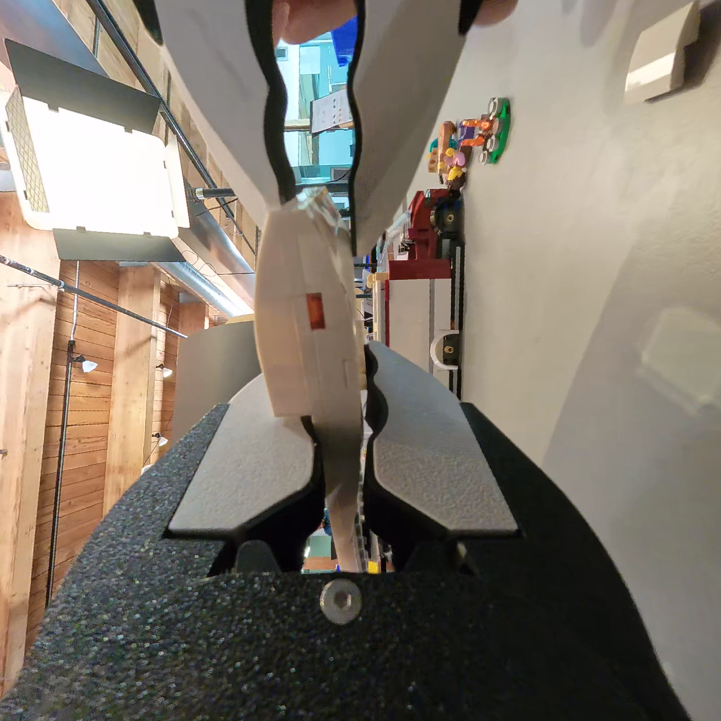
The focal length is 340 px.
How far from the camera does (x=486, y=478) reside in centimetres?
7.4

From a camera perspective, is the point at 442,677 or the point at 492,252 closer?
the point at 442,677

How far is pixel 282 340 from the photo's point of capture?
0.074 metres

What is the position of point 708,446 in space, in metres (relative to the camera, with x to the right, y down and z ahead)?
(0.085, 0.021, 0.087)

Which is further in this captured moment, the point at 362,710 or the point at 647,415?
the point at 647,415

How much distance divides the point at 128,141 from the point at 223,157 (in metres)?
0.844

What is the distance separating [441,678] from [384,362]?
8.1 cm

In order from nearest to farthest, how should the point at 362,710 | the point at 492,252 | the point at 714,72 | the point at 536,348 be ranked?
the point at 362,710
the point at 714,72
the point at 536,348
the point at 492,252

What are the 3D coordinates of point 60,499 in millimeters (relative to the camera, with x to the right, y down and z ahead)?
(-2570, 1190, 2696)

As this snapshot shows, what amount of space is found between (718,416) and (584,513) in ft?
0.211

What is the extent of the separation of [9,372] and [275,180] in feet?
10.136

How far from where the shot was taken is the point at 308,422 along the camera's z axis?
8.7 cm

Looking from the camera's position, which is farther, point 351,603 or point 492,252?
point 492,252

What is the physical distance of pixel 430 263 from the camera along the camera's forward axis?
27.2cm

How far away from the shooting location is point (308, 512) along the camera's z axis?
0.233 ft

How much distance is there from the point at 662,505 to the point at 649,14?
0.142m

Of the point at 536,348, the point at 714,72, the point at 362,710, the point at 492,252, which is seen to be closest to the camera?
the point at 362,710

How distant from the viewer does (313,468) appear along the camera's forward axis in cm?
7.4

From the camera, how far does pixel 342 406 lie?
0.277ft

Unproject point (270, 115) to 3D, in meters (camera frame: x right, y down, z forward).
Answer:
(-0.024, -0.063, 0.088)

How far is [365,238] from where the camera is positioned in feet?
0.352

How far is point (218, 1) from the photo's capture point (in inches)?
2.93

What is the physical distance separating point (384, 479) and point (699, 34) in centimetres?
13.4
